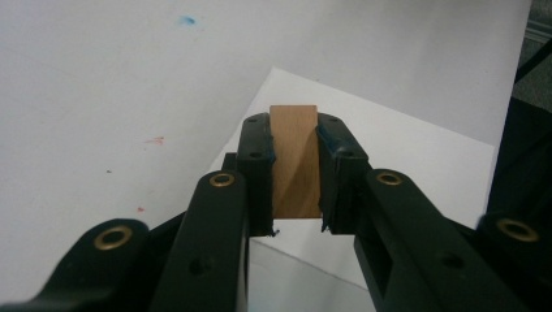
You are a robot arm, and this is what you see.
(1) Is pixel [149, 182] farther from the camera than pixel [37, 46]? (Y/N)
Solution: N
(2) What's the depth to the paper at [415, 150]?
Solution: Looks like 170 mm.
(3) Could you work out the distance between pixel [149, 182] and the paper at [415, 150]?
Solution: 162 mm
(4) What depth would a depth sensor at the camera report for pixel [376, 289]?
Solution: It's about 71 mm away.
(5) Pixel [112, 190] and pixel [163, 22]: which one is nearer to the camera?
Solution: Pixel [112, 190], by the look of it.
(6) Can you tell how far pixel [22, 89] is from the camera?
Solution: That's 189 mm.
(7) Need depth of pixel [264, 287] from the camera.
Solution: Approximately 148 mm.
